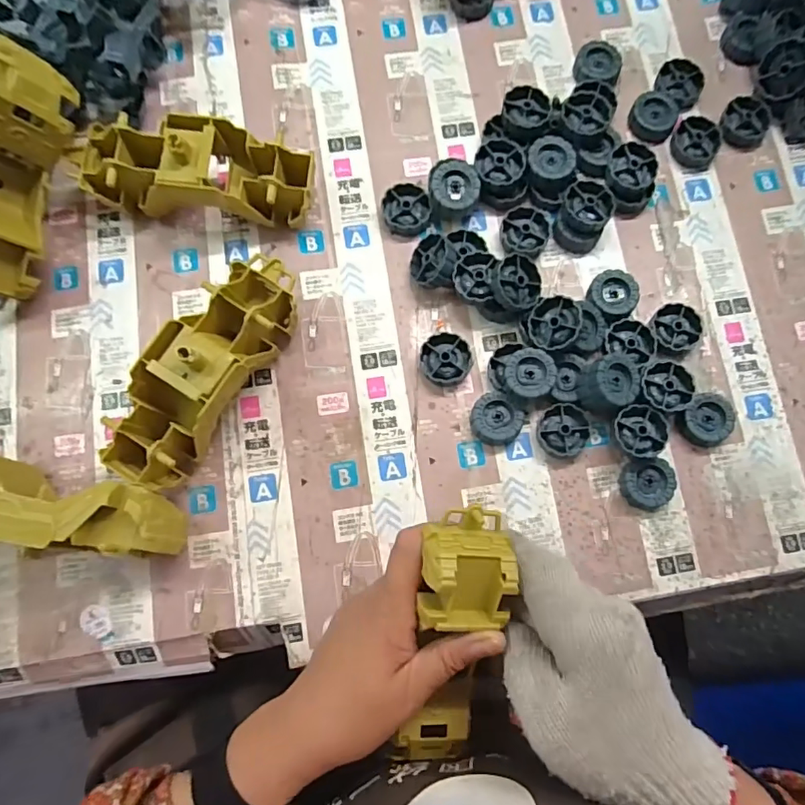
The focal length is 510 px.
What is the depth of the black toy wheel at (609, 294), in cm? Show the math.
Edge pixels: (595, 276), (631, 315)
True span ≈ 4.1 cm
Apparent span = √((631 − 595)² + (315 − 276)²) = 53 px
Depth = focal length × true span / apparent span = 510 × 4.1 / 53 = 39.5 cm
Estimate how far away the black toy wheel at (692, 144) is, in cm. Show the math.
Edge pixels: (695, 115), (695, 173)
True span ≈ 4.8 cm
Apparent span = 173 − 115 = 58 px
Depth = focal length × true span / apparent span = 510 × 4.8 / 58 = 42.2 cm
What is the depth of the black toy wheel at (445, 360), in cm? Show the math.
Edge pixels: (445, 332), (445, 389)
True span ≈ 4.3 cm
Apparent span = 389 − 332 = 57 px
Depth = focal length × true span / apparent span = 510 × 4.3 / 57 = 38.5 cm
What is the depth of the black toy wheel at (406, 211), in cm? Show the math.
Edge pixels: (406, 183), (406, 239)
True span ≈ 4.5 cm
Apparent span = 239 − 183 = 56 px
Depth = focal length × true span / apparent span = 510 × 4.5 / 56 = 41.0 cm
